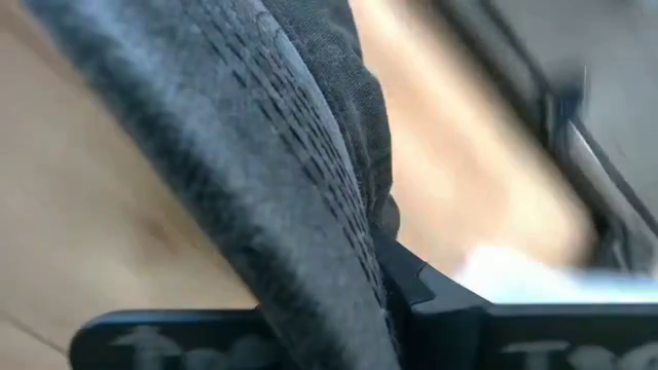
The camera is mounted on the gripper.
Let me know the depth of the spot at 396,304. Report lengths in millimeters.
=> 67 mm.
Which sits closer to the camera, the spot at 25,66 or the spot at 184,350, in this frame?
=> The spot at 184,350.
Estimate depth: the spot at 32,204. Report lengths in millimeters.
=> 187 mm.
In this picture, how far from the camera is the spot at 93,252? Report lengths in millimeters.
=> 202 mm.
Tell me the distance from the camera to the spot at 16,196. Report lengths in millimeters.
=> 184 mm.
Are the camera and the spot at 57,333 less than 400 mm apart? Reply YES or NO.
=> YES.
